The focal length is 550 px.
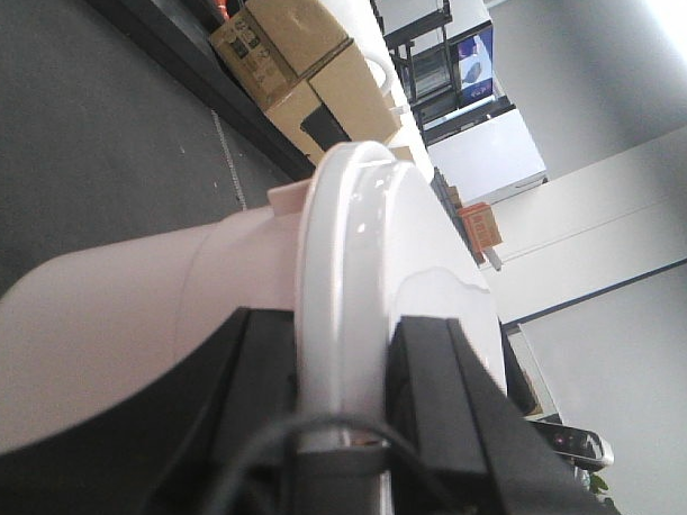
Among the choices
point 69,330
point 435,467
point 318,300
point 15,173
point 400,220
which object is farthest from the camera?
point 15,173

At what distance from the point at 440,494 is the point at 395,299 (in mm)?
52

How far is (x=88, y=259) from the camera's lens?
0.726 feet

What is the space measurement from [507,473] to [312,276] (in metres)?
0.05

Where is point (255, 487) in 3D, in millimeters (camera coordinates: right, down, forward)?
(-12, 31, 77)

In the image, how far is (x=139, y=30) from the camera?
805mm

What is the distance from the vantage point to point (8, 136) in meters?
0.49

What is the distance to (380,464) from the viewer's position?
0.09m

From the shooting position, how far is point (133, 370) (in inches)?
7.14

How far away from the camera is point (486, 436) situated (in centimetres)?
8.0

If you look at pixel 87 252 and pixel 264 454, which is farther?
pixel 87 252

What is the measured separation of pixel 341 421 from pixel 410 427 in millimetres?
20

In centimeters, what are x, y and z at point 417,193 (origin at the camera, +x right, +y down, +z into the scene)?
(2.1, -1.8, 15.5)

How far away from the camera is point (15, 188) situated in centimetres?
47.1

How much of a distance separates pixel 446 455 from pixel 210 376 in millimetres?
38

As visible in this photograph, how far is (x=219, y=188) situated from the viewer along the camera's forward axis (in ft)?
3.06

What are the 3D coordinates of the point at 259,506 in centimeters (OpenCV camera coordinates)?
(-1.1, 3.4, 7.7)

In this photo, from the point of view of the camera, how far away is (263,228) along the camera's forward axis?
0.18m

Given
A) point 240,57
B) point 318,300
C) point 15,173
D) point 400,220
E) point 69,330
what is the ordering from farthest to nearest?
1. point 240,57
2. point 15,173
3. point 69,330
4. point 400,220
5. point 318,300

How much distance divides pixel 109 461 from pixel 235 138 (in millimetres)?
1103

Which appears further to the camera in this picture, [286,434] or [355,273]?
[355,273]

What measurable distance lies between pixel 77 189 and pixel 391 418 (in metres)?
0.54

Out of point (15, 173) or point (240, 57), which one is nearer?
point (15, 173)
